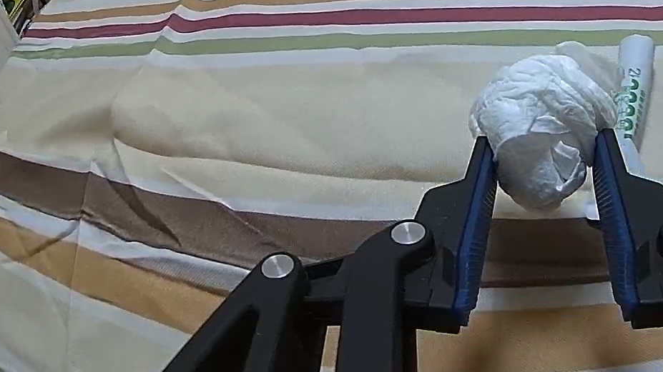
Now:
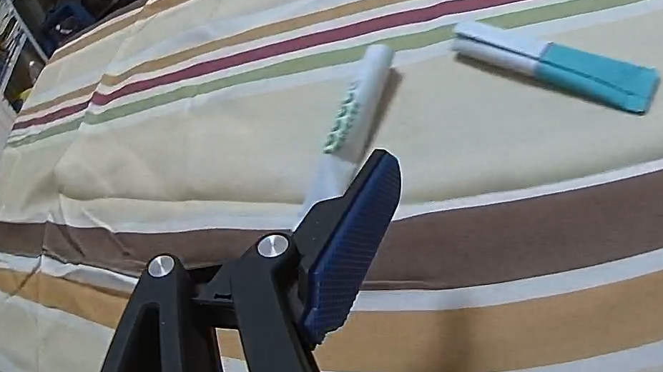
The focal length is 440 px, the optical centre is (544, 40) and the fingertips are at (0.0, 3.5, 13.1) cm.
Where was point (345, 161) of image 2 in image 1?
[635, 147]
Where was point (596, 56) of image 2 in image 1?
out of view
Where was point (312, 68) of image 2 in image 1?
[534, 45]
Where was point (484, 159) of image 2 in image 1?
out of view
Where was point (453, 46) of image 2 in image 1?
out of view
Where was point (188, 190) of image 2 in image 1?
[384, 170]
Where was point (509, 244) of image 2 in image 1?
out of view
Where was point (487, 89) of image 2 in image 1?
out of view
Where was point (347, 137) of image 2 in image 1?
[639, 123]
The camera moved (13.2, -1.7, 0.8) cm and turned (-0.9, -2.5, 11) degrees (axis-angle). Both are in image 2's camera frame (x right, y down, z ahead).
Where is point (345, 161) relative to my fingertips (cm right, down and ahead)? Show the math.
In image 1: (635, 147)
Lens distortion: too large to triangulate
Estimated depth ≈ 16.1 cm
Right of the camera ≈ -8.1 cm
Down from the camera ≈ 5.0 cm
Offset = (right, down, depth) - fingertips = (-8.1, 5.0, 16.1) - (0.0, 3.5, 13.1) = (-8.1, 1.5, 3.0) cm
If I closed now, would that point be between the fingertips? no
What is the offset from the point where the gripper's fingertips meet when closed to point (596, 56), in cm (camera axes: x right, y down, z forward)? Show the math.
In image 1: out of view, so can't triangulate
Estimated depth ≈ 19.2 cm
Right of the camera = (x - centre x) · depth / focal length = (596 - 544) · 19.2 / 440 = 2.3 cm
Down from the camera = (y - centre y) · depth / focal length = (56 - 40) · 19.2 / 440 = 0.7 cm
Offset = (right, down, depth) - fingertips = (2.3, 0.7, 19.2) - (0.0, 3.5, 13.1) = (2.3, -2.8, 6.1) cm
If I closed now, would that point be between the fingertips? no
